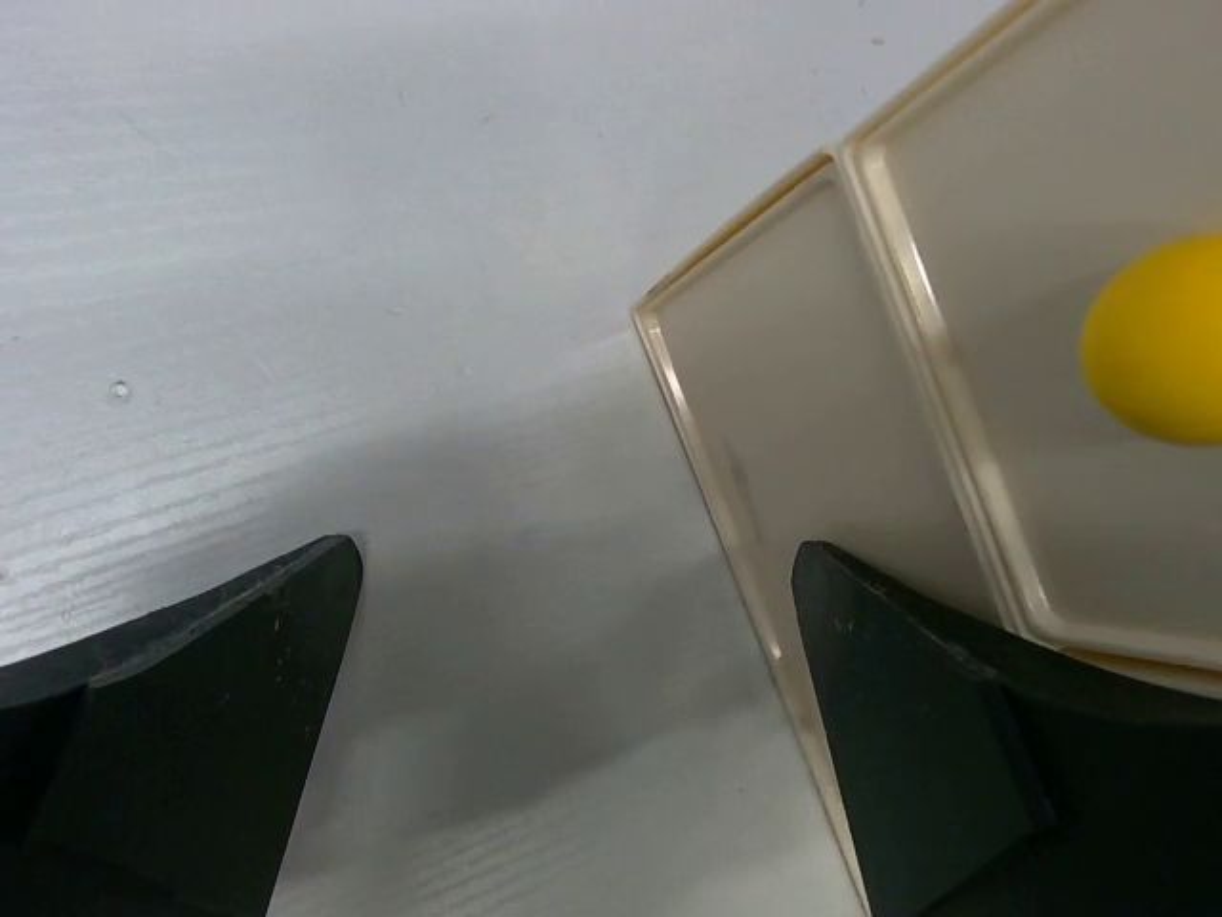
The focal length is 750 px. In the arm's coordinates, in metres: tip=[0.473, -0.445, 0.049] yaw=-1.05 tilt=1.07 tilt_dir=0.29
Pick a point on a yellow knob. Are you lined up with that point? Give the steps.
Yellow knob: at (1152, 335)
Where the gripper would land if lowered straight down: (556, 557)
Offset right in the image ≈ 0.017 m
Offset up in the image ≈ 0.018 m
Image right, in the arm's axes = (cos(yaw), sin(yaw)) = (cos(-1.05), sin(-1.05)) = (0.498, -0.867)
Image up, in the arm's axes = (-sin(yaw), cos(yaw)) = (0.867, 0.498)
Move = offset right × image right + offset up × image up = 0.017 × (0.498, -0.867) + 0.018 × (0.867, 0.498) = (0.024, -0.006) m
Target = tip + move = (0.473, -0.445) + (0.024, -0.006) = (0.497, -0.451) m
Distance to move = √(0.024² + (-0.006)²) = 0.025 m
Lined up (within 0.02 m)? 0.025 ≥ 0.02, so no
